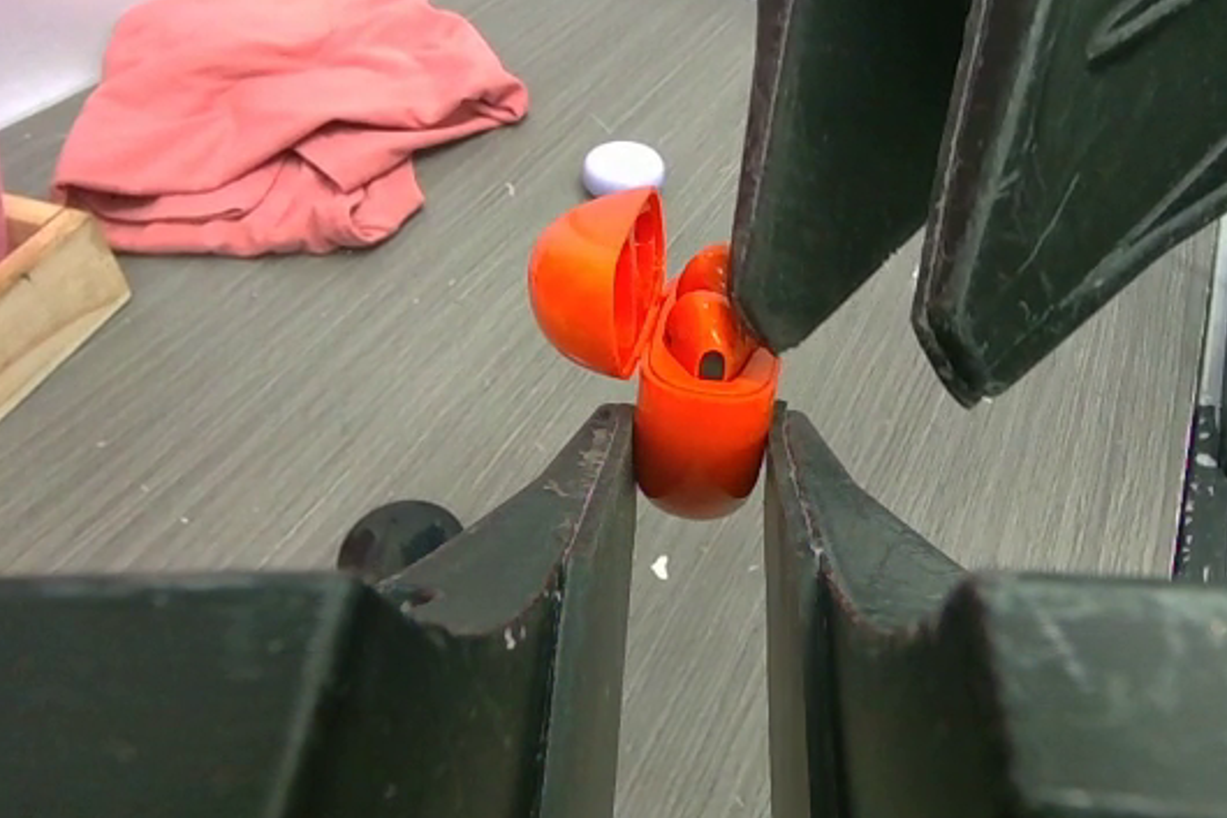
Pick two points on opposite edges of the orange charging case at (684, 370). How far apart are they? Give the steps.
True span ≈ 4.8 cm
Endpoints: (581, 204), (754, 481)
Span in the image = √((754 − 581)² + (481 − 204)²) = 327 px
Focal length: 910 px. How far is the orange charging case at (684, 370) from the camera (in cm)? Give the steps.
Depth = focal length × true span ÷ span in the image = 910 × 4.8 ÷ 327 = 13.4 cm
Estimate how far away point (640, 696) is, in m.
0.328
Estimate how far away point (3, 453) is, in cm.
38.6
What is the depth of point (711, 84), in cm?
65.2
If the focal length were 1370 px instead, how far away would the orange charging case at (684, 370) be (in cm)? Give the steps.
Depth = focal length × true span ÷ span in the image = 1370 × 4.8 ÷ 327 = 20.1 cm
